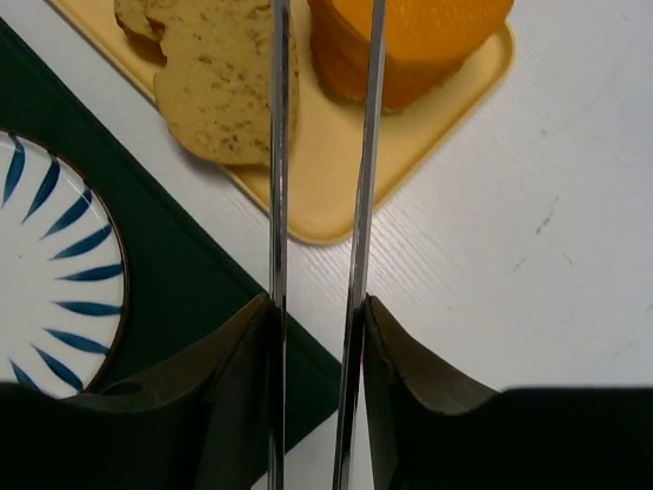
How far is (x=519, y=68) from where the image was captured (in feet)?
1.122

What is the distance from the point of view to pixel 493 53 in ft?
1.110

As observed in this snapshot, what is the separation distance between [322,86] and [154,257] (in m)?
0.163

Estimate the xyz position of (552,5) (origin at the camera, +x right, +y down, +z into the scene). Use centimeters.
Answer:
(17.2, -18.2, 34.7)

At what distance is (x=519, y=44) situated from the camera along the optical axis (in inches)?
13.50

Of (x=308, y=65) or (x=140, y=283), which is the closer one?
(x=140, y=283)

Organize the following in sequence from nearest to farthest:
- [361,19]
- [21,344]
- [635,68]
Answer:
[361,19], [21,344], [635,68]

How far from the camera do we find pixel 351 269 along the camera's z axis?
323mm

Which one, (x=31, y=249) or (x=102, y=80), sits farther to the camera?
(x=102, y=80)

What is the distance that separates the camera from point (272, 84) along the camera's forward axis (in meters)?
0.288

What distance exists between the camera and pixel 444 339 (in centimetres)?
32.6

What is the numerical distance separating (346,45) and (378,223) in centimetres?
12.0

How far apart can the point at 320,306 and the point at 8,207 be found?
21.1 cm

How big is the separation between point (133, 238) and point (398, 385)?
258 mm

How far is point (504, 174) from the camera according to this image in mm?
336

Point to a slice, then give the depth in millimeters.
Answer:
(225, 71), 282 millimeters

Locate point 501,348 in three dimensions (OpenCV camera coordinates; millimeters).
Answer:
(127, 75, 329)

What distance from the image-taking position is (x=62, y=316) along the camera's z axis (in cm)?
29.4
